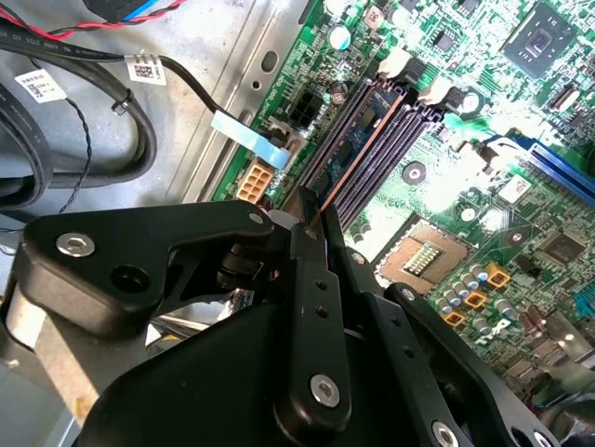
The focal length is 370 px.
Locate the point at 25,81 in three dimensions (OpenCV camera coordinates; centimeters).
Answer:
(-11.9, -6.2, 16.0)

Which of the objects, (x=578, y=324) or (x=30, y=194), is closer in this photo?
(x=30, y=194)

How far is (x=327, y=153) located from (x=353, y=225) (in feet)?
0.149

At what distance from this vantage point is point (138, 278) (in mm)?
72

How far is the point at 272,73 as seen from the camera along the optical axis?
0.534 ft

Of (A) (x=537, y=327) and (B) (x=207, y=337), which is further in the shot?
(A) (x=537, y=327)

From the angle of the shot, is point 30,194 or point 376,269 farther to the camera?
point 376,269

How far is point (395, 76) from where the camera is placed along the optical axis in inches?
5.53

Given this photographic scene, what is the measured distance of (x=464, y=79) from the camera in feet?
0.520

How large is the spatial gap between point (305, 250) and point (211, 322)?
152mm

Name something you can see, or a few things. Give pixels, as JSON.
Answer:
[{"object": "ram", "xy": [358, 154]}]

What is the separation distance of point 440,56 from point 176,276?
137mm

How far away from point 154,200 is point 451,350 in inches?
6.42

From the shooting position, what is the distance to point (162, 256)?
0.077 meters

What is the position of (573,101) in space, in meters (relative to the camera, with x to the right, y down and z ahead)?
(0.123, -0.054, 0.162)

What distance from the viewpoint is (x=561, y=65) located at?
6.16 inches

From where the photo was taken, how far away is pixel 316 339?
7.2 centimetres

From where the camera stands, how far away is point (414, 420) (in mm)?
64
